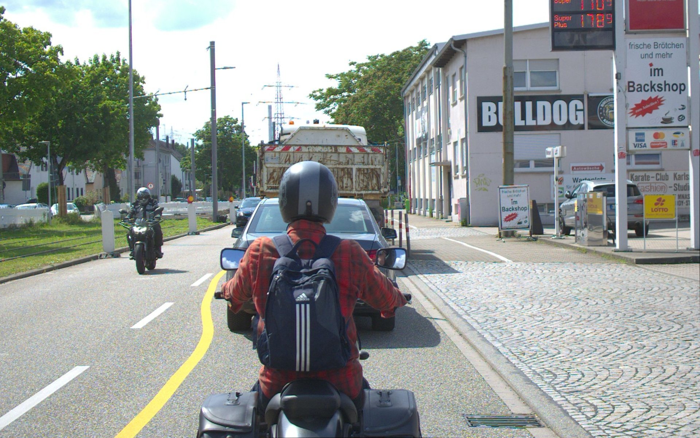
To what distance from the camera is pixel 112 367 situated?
1111 cm

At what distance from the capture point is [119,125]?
245ft

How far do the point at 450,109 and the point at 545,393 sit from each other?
5417cm

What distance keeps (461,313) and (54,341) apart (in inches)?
203

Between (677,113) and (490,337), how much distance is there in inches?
555

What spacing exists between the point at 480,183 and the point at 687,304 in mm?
34230

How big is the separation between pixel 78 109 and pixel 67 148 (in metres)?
2.49

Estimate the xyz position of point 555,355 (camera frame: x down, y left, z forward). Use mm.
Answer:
(1300, -1929, 11590)

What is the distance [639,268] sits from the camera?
22026mm

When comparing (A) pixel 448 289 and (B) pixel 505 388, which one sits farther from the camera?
(A) pixel 448 289

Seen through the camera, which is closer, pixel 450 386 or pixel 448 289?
pixel 450 386

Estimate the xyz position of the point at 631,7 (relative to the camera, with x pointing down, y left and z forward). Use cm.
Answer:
(-419, -578, 2544)

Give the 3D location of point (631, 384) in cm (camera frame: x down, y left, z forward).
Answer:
(131, -220, 969)

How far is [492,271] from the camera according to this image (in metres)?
22.9

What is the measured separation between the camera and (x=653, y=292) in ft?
56.1

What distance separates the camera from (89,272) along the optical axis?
2480 centimetres

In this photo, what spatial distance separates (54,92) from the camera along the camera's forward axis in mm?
59753

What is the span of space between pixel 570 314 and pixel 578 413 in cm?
640

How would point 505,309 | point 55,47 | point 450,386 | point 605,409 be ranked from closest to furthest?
point 605,409
point 450,386
point 505,309
point 55,47

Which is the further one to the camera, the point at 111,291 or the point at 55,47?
the point at 55,47

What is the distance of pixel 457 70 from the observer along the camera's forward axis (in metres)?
59.0

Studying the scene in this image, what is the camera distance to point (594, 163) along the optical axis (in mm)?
49601

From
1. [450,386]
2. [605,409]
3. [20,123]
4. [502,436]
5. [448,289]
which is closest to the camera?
[502,436]
